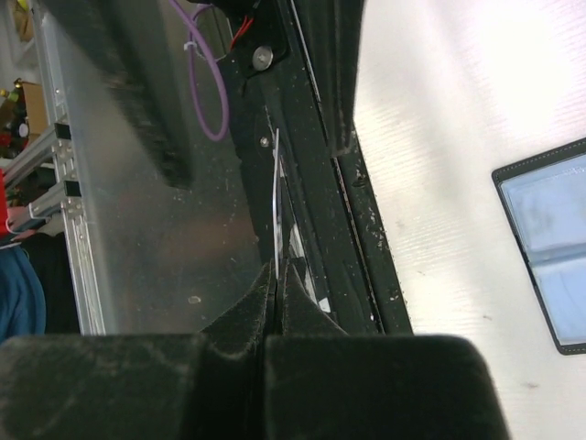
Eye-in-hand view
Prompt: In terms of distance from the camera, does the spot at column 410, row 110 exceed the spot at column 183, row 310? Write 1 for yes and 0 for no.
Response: 0

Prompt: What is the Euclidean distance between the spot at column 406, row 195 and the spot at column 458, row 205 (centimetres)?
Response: 4.8

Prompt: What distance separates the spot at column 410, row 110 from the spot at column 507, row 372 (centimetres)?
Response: 25.1

